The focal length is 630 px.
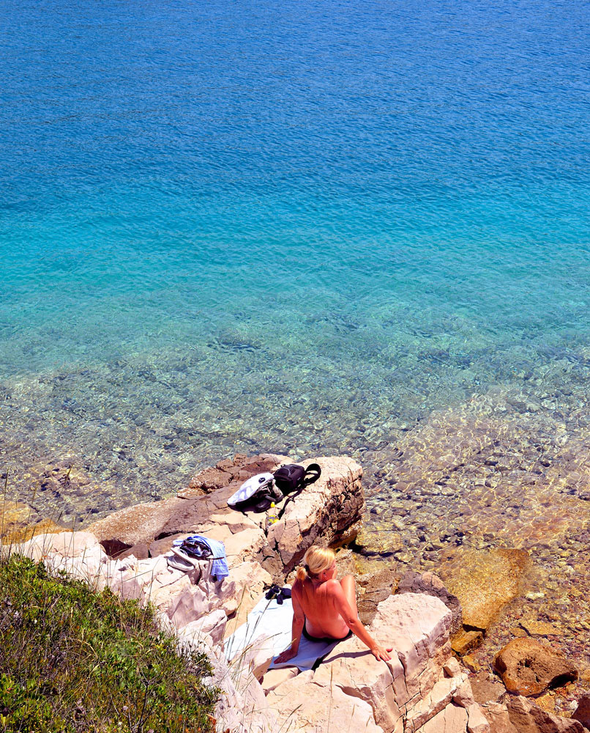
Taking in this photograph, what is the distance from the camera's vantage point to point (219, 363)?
1416 cm

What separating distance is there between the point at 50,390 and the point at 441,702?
10229 mm

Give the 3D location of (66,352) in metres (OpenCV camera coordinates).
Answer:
(-5.36, -0.32, 14.90)

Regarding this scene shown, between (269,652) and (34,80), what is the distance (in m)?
32.4

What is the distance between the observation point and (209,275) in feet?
62.0

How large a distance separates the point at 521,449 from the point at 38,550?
26.0 ft

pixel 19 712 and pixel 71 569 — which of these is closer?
pixel 19 712

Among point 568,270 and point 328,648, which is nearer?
point 328,648

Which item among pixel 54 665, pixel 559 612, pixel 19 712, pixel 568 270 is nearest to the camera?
pixel 19 712

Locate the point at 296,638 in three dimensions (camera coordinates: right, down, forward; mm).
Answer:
(10, 2444, 5711)

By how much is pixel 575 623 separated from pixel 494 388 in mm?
6056

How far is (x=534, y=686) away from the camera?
253 inches

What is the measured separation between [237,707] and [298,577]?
4.37 feet

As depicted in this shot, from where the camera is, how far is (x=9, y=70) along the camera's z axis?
105 ft

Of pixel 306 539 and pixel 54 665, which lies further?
pixel 306 539

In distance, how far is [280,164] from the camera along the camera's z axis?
78.9 feet

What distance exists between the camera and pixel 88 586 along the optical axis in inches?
216

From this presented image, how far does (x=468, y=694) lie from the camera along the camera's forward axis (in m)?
5.89

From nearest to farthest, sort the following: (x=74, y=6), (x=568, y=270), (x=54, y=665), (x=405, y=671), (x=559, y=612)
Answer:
(x=54, y=665)
(x=405, y=671)
(x=559, y=612)
(x=568, y=270)
(x=74, y=6)

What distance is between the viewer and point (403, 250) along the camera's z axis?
65.5ft

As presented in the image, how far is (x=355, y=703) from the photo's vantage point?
16.4 ft

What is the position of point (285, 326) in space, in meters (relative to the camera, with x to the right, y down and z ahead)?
(-0.25, -1.01, 15.98)

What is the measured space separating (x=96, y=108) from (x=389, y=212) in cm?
1508
